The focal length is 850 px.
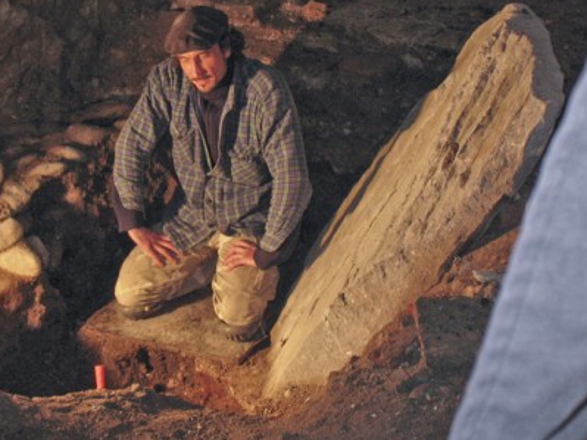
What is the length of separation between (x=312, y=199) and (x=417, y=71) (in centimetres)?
106

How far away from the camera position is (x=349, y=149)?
5.11 meters

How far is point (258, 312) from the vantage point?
4733mm

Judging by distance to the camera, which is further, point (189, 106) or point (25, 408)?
point (189, 106)

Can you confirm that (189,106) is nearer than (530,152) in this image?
No

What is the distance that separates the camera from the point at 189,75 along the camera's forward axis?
4.01 metres

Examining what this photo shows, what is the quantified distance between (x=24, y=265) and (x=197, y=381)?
1.15 meters

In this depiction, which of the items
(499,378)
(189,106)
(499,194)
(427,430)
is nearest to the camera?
(499,378)

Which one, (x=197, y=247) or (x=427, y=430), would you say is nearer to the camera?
(x=427, y=430)

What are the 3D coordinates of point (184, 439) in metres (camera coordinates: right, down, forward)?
(-0.45, 0.90, 3.49)

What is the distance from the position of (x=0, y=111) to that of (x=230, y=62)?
179 centimetres

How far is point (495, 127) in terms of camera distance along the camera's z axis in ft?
11.6

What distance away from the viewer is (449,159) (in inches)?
144

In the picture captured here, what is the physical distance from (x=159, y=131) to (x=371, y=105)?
4.63ft

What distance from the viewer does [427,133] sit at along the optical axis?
13.6 feet

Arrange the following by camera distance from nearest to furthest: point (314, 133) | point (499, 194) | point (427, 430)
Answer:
point (427, 430) < point (499, 194) < point (314, 133)

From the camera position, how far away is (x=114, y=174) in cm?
467

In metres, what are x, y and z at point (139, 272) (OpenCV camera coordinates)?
(-0.89, 0.30, 4.87)

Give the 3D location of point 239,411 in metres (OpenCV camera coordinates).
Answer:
(-0.27, 0.96, 4.28)

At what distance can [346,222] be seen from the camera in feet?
14.9

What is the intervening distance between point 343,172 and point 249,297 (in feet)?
3.21

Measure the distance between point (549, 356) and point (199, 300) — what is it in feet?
14.1

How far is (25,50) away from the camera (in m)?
5.08
